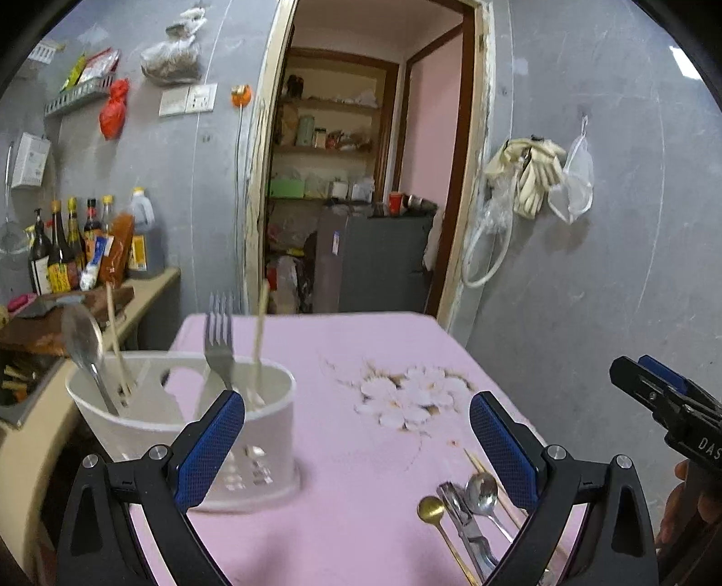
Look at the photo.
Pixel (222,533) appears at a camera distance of 146 mm.
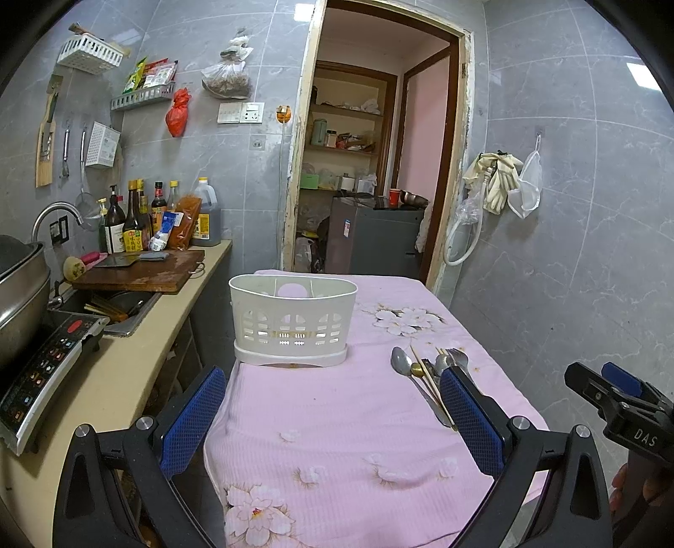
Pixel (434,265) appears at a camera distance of 1205 mm.
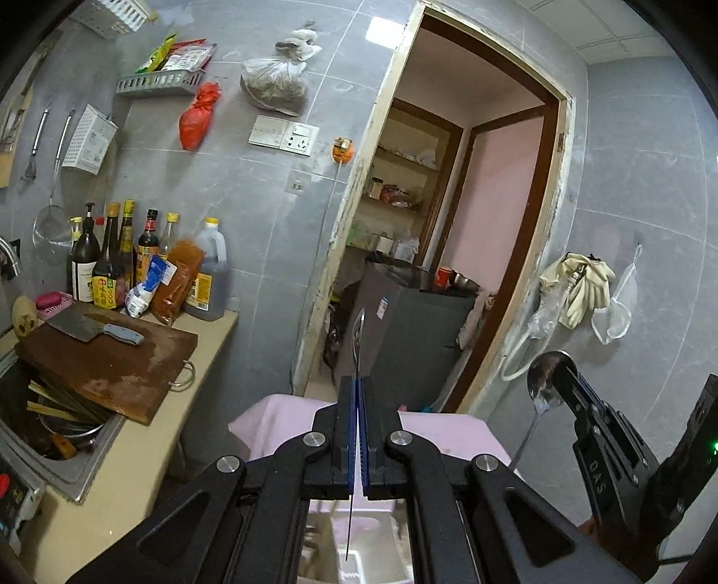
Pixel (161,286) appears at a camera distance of 542 mm.
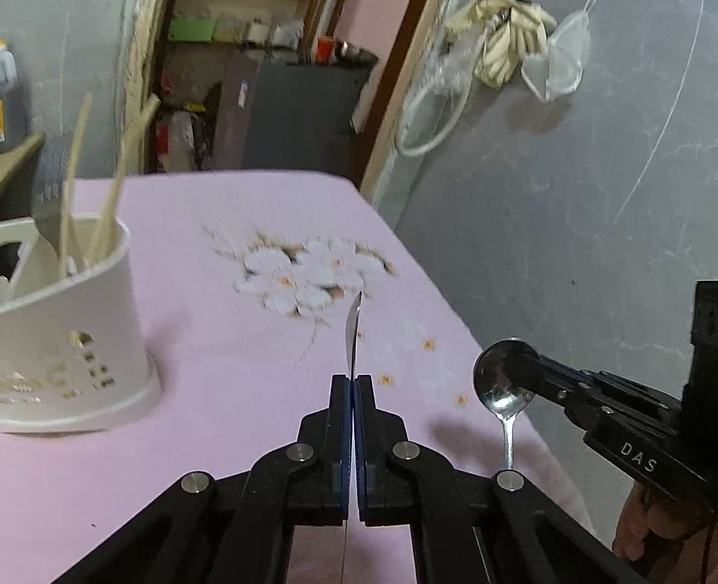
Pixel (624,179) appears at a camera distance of 487 mm.
